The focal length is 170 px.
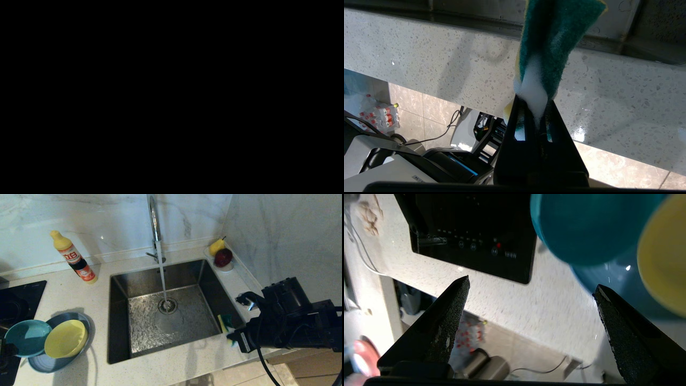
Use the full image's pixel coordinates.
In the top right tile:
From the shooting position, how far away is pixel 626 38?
32.6cm

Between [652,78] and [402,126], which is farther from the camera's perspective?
[402,126]

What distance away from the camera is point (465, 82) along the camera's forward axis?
229mm

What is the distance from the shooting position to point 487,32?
7.90 inches

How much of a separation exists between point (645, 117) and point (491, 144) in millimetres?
903

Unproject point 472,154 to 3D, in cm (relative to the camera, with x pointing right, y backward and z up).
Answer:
(-20.4, -81.7, -27.7)

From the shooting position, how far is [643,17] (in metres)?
0.292

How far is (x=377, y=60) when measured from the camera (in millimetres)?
272

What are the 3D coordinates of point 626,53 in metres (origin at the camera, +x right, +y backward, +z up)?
(0.121, -0.184, 0.047)

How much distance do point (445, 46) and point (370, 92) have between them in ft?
6.063

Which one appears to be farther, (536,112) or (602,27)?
(602,27)

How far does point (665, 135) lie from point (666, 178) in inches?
47.55

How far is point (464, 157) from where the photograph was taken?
0.709m

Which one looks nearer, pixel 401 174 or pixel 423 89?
pixel 423 89

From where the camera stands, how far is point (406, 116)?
63.08 inches

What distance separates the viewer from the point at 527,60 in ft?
0.315

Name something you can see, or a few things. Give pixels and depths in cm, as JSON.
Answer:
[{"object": "soft sponge", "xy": [555, 45], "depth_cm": 9.1}]

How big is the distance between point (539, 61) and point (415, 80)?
232 millimetres
